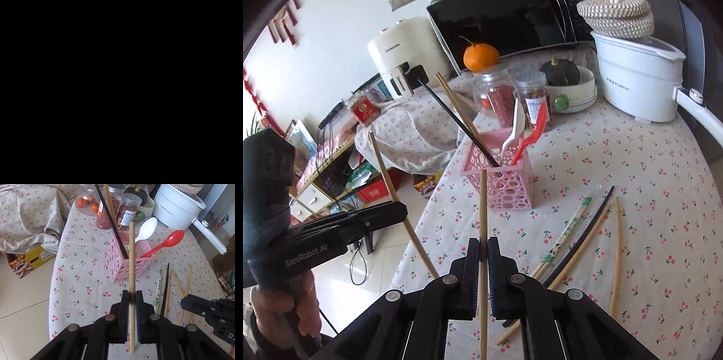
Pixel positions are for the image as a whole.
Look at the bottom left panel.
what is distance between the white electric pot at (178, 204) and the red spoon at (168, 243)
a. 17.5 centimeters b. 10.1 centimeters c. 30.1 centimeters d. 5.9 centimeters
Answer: c
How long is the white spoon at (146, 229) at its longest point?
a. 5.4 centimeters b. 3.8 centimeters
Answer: a
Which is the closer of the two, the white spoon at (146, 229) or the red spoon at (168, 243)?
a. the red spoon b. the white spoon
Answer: a
